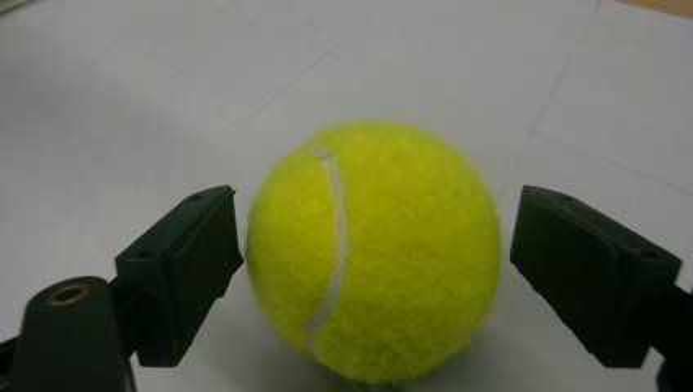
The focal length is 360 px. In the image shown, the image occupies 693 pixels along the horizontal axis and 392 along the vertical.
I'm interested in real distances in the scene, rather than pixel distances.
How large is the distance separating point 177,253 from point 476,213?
0.06 m

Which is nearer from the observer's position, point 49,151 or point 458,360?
point 458,360

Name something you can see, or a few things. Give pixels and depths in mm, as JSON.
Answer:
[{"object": "brass-coloured insert", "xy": [69, 293], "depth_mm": 60}]

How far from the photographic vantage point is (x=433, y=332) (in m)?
0.07

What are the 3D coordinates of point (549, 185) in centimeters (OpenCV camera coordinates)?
(8.7, -0.4, 15.0)

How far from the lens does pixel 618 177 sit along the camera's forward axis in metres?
0.15

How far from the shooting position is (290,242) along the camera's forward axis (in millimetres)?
75

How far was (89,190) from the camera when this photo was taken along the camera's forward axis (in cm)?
15.2

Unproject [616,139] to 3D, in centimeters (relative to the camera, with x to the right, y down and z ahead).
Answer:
(12.6, -2.6, 16.4)

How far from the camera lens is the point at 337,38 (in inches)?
8.43

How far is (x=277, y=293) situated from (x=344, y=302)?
16mm

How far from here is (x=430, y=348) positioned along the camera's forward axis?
0.07 meters

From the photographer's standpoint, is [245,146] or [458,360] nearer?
[458,360]

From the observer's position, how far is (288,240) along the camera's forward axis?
0.247 ft

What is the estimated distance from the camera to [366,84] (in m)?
0.19

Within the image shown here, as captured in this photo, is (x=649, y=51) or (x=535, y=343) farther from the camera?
(x=649, y=51)

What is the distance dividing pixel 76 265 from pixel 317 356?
10.8 cm
